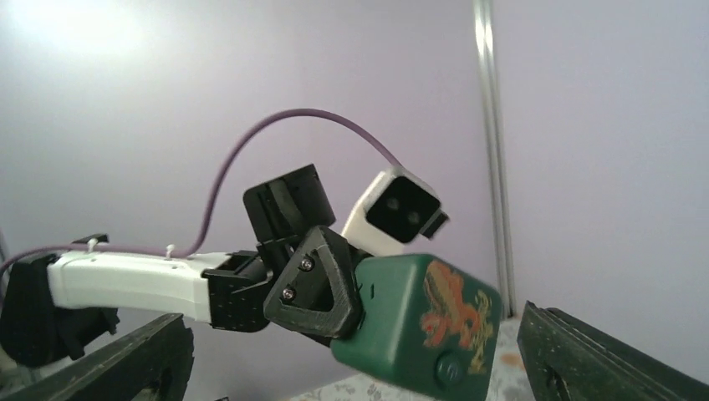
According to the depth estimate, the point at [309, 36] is 27.8 in from the camera.
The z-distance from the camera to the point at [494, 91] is 32.6 in.
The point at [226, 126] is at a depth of 27.0 in.
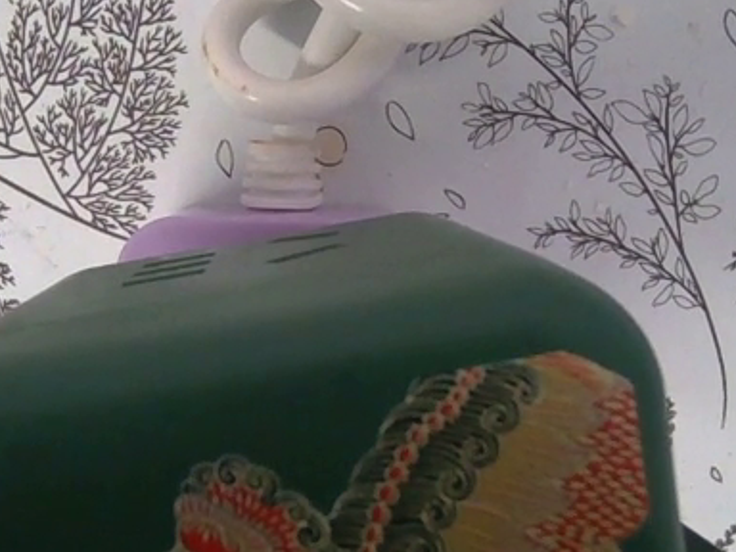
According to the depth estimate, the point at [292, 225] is 5.9 in from the camera.
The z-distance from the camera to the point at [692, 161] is 6.1 in.
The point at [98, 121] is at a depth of 6.0 in.
